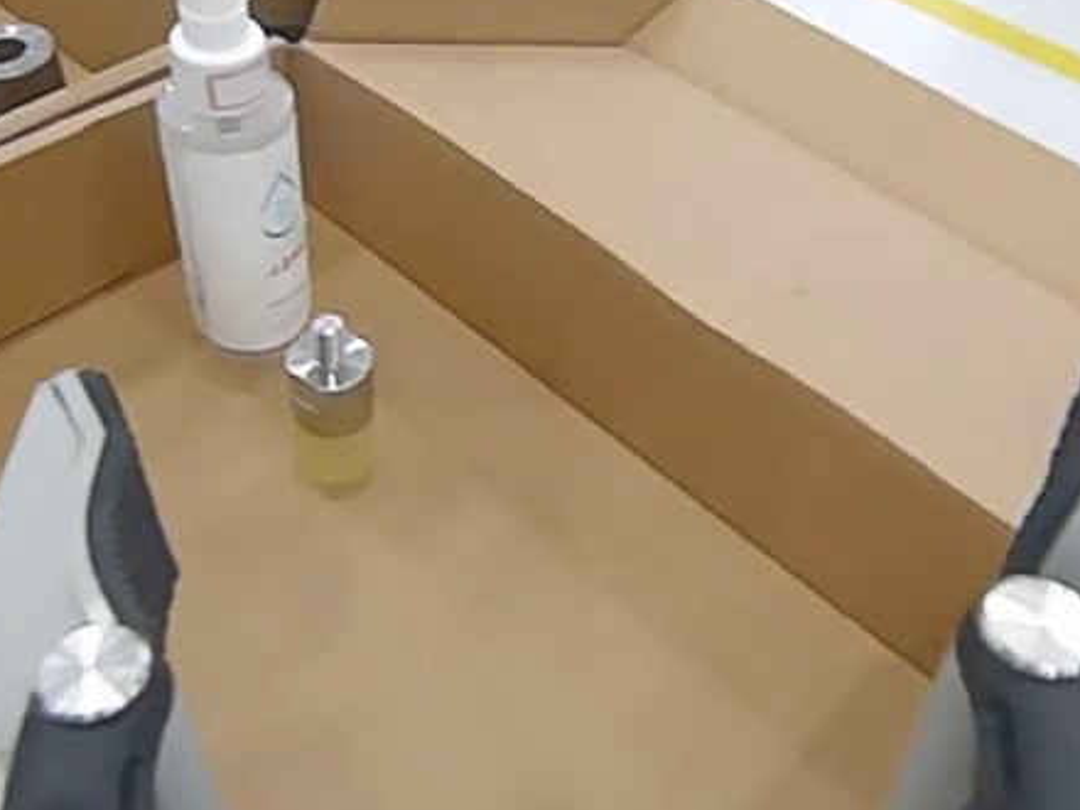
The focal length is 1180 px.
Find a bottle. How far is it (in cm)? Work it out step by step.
Position in the image: (231, 168)
Edge pixels: (162, 154), (294, 140)
Size in pixels = √((294 - 162)² + (154 - 140)²) = 133 px
Physical size ≈ 3.9 cm
Depth = focal length × physical size / size in pixels = 1180 × 3.9 / 133 = 34.6 cm
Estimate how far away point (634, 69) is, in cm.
55.2
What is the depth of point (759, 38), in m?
0.584
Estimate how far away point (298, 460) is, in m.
0.378
